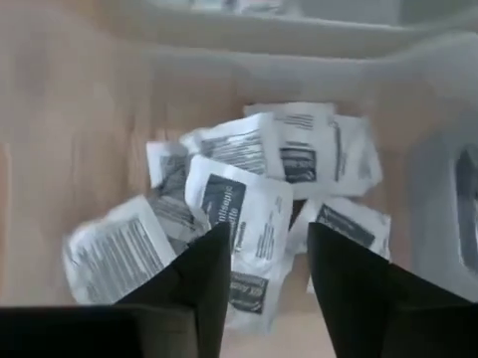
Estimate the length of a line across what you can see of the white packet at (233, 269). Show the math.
Real size: about 8.2 cm
Opposite edges: (229, 327), (240, 169)
Apparent size = sqrt((240 - 229)^2 + (327 - 169)^2) = 158 px
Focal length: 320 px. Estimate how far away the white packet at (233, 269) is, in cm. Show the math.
Distance from the camera = focal length * real size / apparent size = 320 * 8.2 / 158 = 16.6 cm
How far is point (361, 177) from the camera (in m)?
0.19
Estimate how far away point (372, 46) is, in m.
0.15
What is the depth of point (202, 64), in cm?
18.5
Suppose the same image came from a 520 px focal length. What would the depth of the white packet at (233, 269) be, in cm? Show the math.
Distance from the camera = focal length * real size / apparent size = 520 * 8.2 / 158 = 27.0 cm
